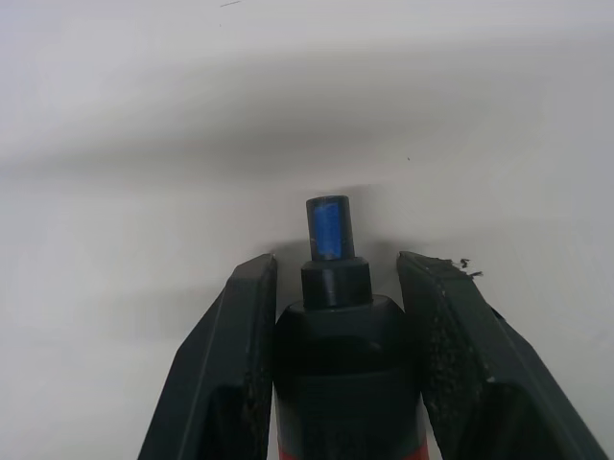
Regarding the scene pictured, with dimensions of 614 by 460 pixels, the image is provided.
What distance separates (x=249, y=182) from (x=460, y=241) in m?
0.061

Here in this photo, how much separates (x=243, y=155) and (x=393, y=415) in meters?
0.075

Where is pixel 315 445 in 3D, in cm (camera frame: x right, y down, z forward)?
(0.1, 4.3, 7.6)

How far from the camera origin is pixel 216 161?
0.107m

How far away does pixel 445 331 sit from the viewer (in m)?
0.069

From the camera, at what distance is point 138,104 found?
10.9 centimetres

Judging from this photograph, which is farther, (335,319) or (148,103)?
(148,103)

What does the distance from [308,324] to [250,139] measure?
55mm

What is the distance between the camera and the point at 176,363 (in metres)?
0.065

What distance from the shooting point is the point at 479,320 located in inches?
2.58

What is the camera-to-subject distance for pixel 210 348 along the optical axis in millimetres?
65

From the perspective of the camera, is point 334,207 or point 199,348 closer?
point 199,348

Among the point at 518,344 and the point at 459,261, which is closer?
the point at 518,344

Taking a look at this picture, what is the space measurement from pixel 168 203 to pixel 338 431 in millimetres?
73

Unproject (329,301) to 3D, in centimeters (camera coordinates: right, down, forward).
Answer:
(0.5, 1.6, 8.7)

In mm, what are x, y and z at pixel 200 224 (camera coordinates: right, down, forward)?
(-30, -2, 106)

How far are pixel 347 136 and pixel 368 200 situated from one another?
19mm

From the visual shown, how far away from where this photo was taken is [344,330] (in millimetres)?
81

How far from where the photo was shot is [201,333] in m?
0.068

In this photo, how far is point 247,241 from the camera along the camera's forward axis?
0.344 feet

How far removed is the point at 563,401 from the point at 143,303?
100 millimetres
